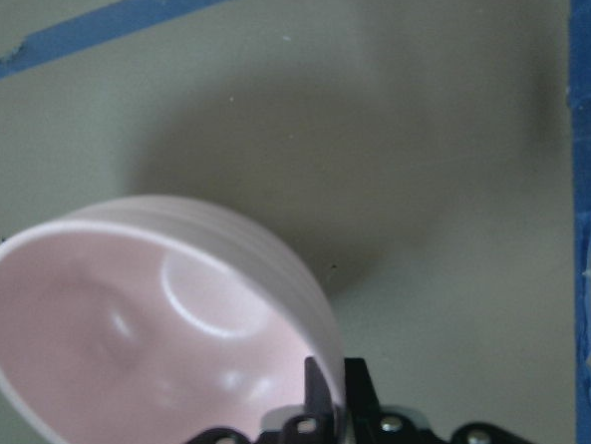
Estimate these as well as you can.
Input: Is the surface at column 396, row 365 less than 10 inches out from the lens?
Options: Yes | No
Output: Yes
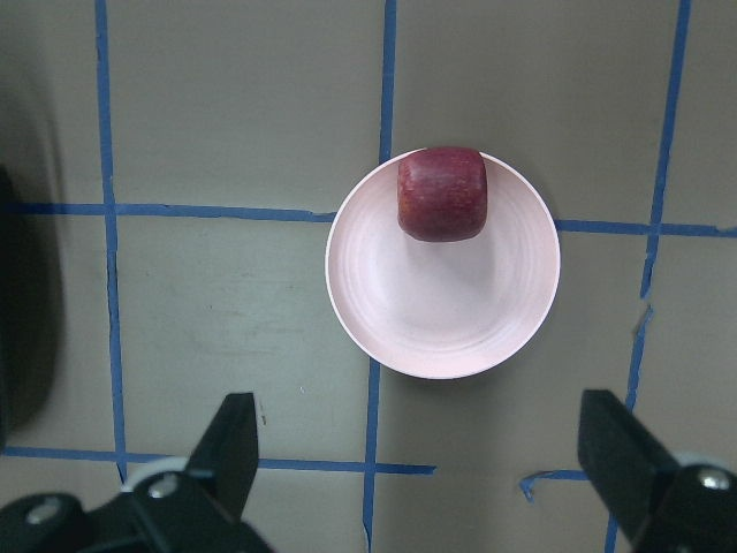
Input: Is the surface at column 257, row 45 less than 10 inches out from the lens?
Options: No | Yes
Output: No
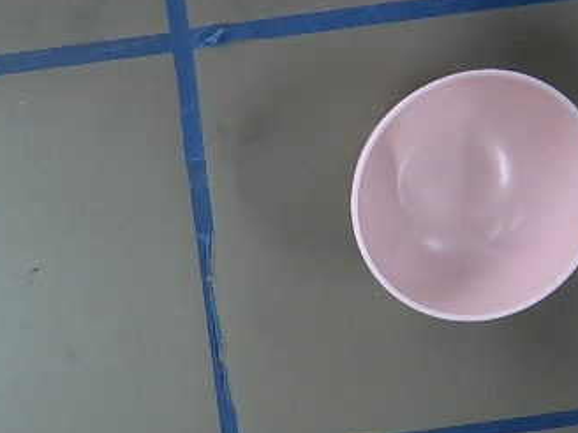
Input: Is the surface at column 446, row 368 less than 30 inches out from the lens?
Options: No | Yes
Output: Yes
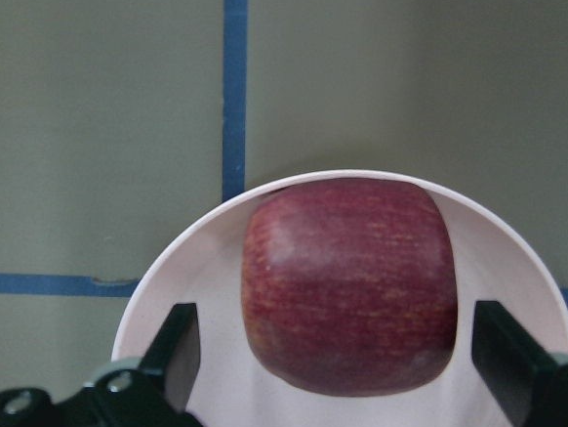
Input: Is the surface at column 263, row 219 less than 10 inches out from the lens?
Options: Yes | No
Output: Yes
